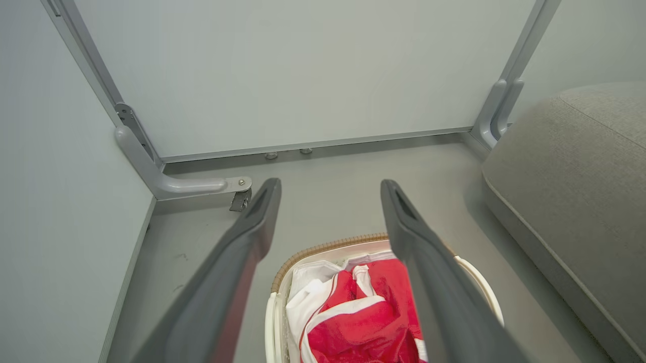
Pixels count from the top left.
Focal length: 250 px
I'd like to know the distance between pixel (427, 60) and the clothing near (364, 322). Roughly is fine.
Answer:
I'd say 60 centimeters.
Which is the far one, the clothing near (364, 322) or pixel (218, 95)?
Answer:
That's pixel (218, 95).
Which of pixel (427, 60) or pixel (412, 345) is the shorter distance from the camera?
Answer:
Pixel (412, 345) is closer to the camera.
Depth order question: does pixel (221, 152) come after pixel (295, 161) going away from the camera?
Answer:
nope
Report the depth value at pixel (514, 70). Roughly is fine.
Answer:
It's about 69 centimeters away.
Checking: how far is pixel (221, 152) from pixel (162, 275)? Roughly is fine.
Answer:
Roughly 32 centimeters in a straight line.
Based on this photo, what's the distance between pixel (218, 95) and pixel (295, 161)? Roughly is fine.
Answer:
30 centimeters or so.
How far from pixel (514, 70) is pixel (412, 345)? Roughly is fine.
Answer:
Best guess: 78 centimeters.
